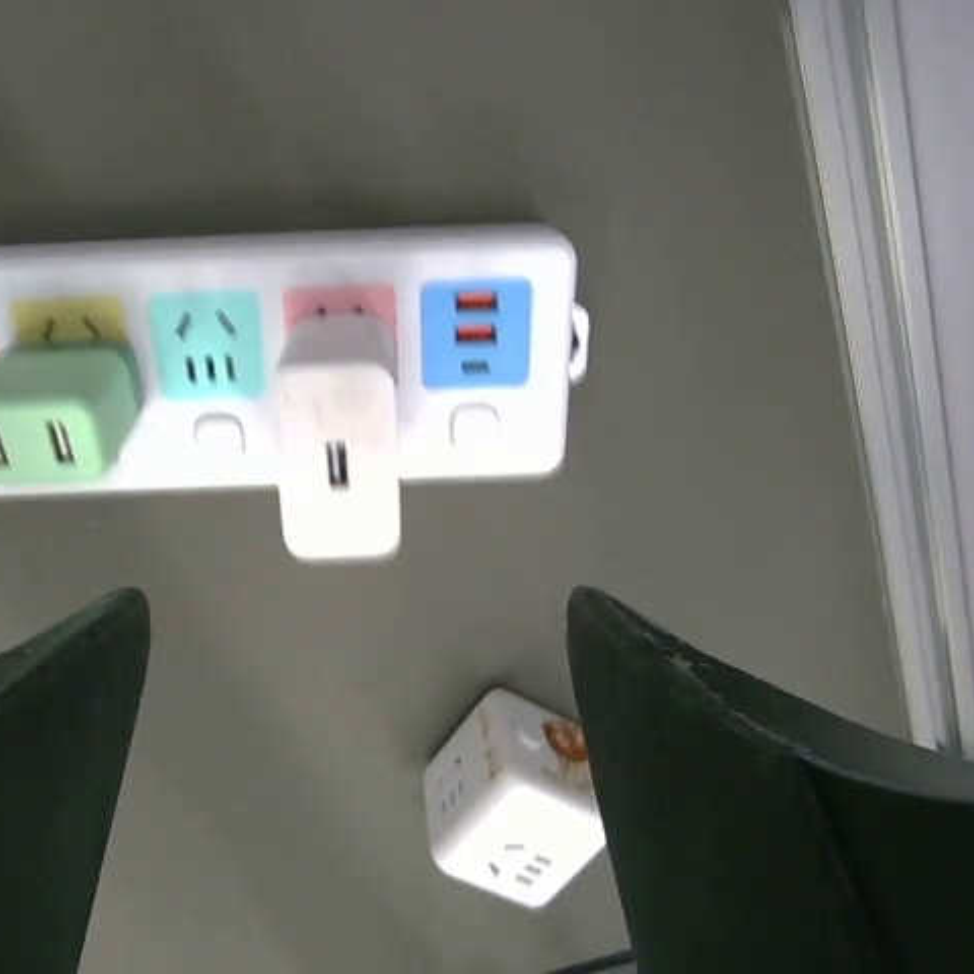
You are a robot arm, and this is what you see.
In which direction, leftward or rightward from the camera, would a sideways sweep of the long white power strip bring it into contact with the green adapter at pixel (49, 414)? leftward
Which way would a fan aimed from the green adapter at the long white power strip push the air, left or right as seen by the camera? right
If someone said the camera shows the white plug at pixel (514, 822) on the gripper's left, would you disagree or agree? disagree
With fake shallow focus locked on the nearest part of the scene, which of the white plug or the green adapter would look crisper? the green adapter
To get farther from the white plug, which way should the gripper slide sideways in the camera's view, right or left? left
